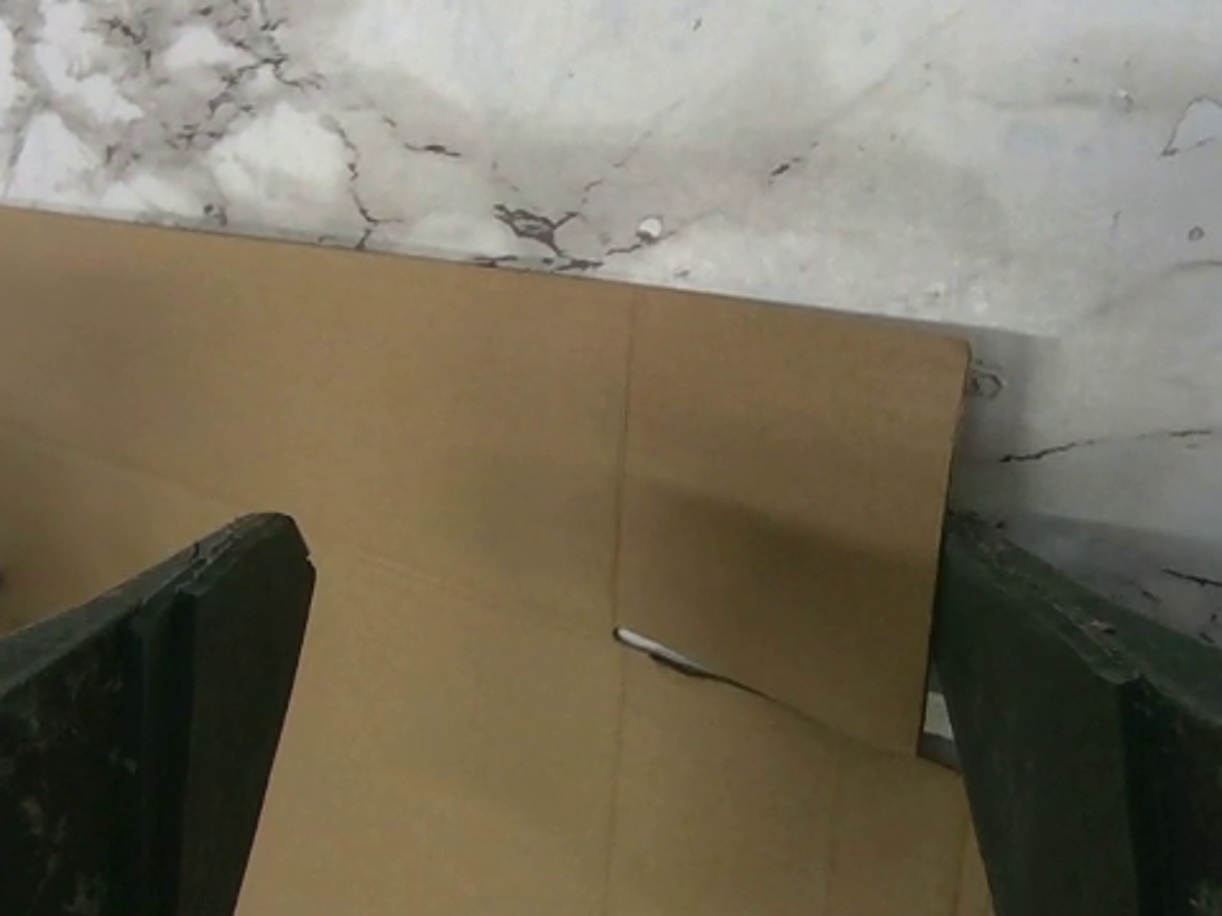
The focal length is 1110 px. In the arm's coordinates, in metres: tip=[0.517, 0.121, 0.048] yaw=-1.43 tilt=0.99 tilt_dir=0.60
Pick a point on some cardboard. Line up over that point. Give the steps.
Cardboard: at (565, 455)
Where the gripper would land: (719, 513)
Gap right in the image ≈ -0.031 m
Gap up in the image ≈ 0.007 m
Image right, in the arm's axes = (cos(yaw), sin(yaw)) = (cos(-1.43), sin(-1.43)) = (0.140, -0.990)
Image up, in the arm's axes = (-sin(yaw), cos(yaw)) = (0.990, 0.140)
Move = gap right × image right + gap up × image up = -0.031 × (0.140, -0.990) + 0.007 × (0.990, 0.140) = (0.003, 0.032) m
Goal = tip + move = (0.517, 0.121) + (0.003, 0.032) = (0.520, 0.153) m
Length of the move = √(0.003² + 0.032²) = 0.032 m
Lined up before the move (within 0.02 m)? 0.032 ≥ 0.02, so no
